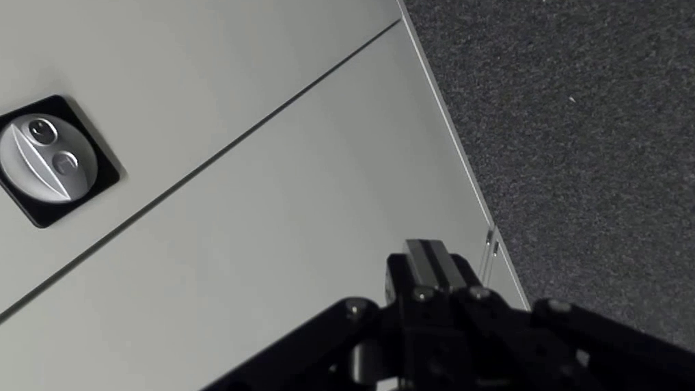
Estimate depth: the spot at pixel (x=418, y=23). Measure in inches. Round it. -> Roughly 46 inches.
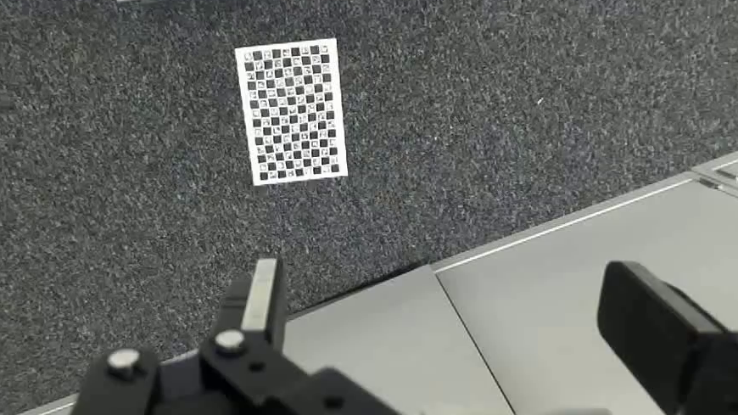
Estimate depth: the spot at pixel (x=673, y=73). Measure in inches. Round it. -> Roughly 52 inches.
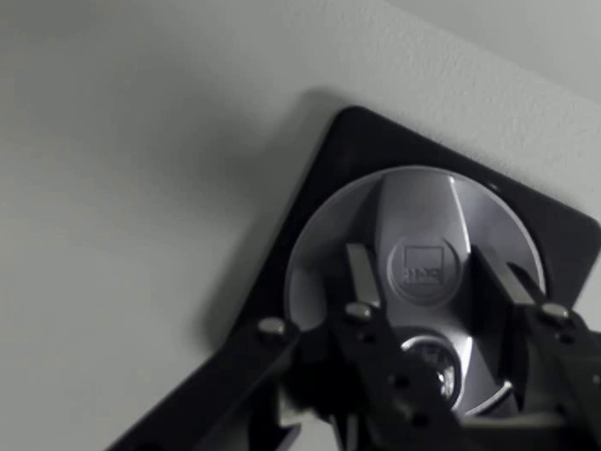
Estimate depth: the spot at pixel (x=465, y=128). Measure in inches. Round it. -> Roughly 8 inches.
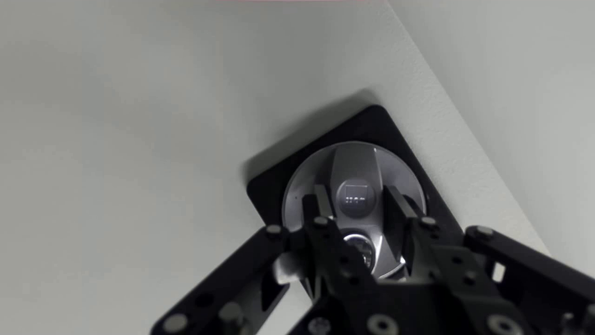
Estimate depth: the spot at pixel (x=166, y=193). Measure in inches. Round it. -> Roughly 8 inches.
